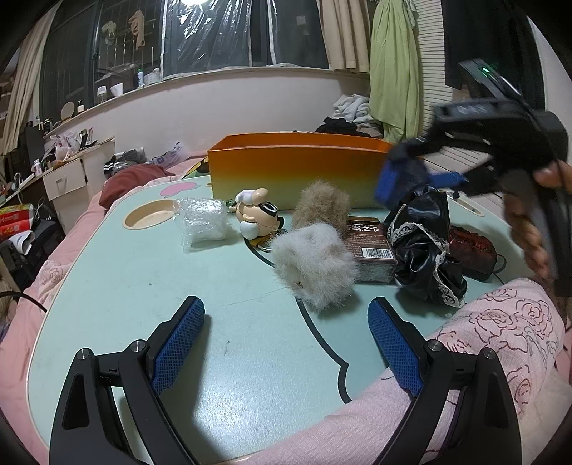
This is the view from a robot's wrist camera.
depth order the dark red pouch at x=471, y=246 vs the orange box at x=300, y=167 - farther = the orange box
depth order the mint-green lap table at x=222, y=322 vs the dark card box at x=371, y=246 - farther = the dark card box
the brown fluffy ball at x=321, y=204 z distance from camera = 14.3 cm
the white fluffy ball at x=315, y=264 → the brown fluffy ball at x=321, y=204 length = 5.0 cm
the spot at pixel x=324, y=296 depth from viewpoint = 11.1 cm
